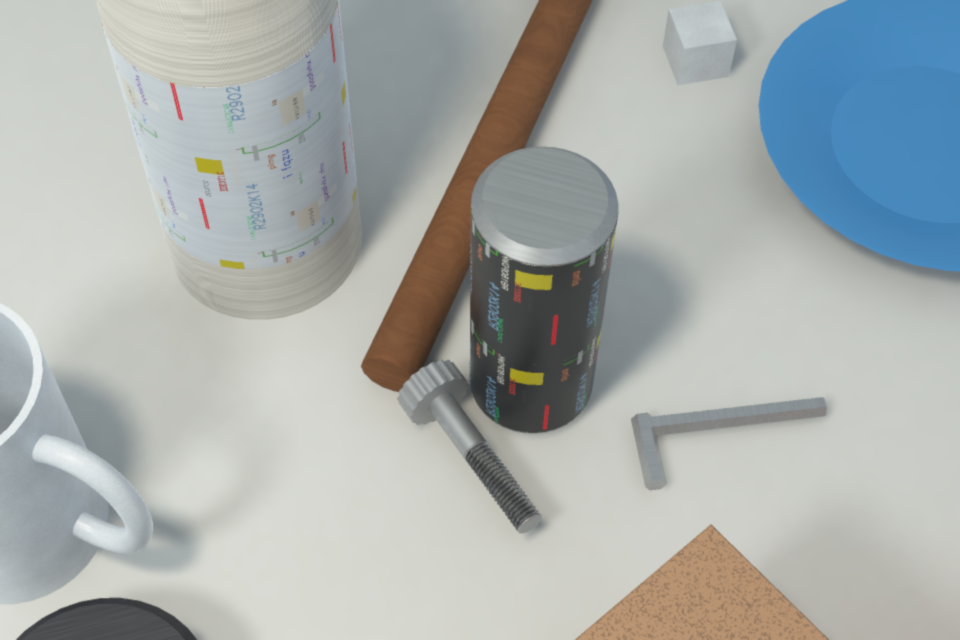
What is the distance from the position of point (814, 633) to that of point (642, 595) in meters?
0.06

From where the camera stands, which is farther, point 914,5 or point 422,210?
point 914,5

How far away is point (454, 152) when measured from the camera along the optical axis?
28.14 inches

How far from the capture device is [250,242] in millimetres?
613

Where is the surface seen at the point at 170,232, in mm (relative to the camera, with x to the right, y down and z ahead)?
(-131, -37, 633)

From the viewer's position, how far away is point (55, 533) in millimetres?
564

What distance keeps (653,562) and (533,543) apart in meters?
0.05

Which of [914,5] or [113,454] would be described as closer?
[113,454]

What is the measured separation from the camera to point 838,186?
695mm

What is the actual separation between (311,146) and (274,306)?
9.9 centimetres

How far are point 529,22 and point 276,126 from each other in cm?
21.4

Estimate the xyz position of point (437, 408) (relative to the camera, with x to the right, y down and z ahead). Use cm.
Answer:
(-1.8, 3.7, 61.9)

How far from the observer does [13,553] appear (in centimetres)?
55.6

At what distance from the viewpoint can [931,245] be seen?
0.67 m

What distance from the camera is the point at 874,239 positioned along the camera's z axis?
2.195ft

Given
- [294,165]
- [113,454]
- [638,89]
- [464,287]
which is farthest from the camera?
[638,89]

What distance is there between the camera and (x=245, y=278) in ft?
2.08
